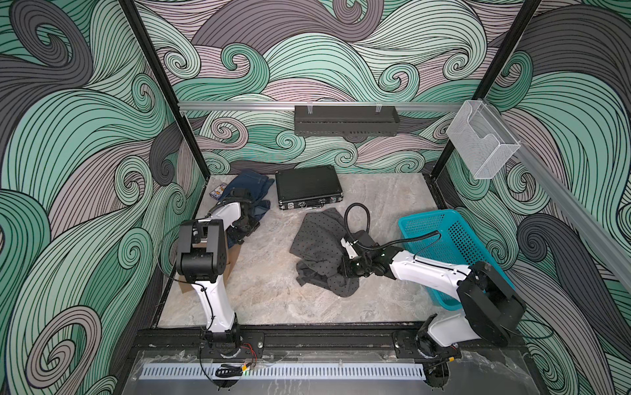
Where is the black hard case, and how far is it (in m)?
(307, 186), 1.129 m
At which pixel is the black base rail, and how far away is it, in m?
(508, 342), 0.421 m
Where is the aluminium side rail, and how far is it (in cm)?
(570, 203), 59.8 cm
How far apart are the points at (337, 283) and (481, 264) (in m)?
0.460
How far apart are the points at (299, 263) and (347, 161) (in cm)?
59.5
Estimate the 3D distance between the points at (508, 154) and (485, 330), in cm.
59.0
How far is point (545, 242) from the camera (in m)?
0.698
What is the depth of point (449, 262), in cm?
52.8
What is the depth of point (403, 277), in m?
0.596
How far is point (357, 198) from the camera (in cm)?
114.3
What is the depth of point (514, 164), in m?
0.799
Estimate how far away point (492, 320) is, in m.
0.427
